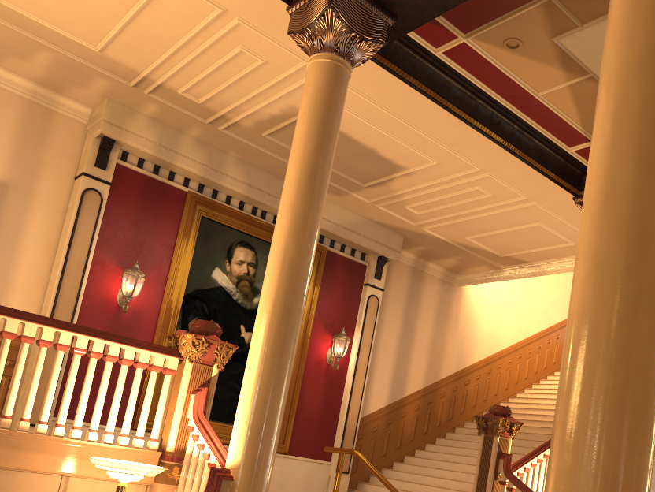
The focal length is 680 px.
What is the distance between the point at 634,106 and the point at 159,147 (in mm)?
8033

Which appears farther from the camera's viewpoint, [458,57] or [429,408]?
[429,408]

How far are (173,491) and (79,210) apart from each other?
473cm

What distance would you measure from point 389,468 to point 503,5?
8.55 meters

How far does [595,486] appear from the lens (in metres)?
2.08

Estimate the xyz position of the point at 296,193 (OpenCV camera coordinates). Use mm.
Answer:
(-238, -389, 5438)

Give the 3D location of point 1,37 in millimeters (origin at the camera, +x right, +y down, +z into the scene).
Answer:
(-3691, -2288, 8555)

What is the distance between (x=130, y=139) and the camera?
31.3 ft

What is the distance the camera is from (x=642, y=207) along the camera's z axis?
236 cm

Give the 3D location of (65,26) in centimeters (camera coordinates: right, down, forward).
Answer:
(-280, -228, 805)

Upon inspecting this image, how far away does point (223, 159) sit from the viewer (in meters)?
10.3

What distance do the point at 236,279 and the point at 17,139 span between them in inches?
132

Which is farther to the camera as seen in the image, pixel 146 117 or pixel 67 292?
pixel 146 117

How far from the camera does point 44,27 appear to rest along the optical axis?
817 cm

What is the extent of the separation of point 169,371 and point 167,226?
439cm

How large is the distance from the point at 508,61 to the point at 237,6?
8.66 ft

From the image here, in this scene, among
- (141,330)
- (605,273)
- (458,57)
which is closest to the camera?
(605,273)

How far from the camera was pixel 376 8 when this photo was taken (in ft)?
19.3

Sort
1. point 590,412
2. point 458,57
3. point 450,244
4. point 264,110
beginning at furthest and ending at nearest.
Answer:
point 450,244, point 264,110, point 458,57, point 590,412

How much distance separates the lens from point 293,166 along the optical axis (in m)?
5.54

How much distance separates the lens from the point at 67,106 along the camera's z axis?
31.9 feet

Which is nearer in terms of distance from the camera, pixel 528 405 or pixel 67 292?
pixel 67 292

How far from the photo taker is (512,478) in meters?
7.98
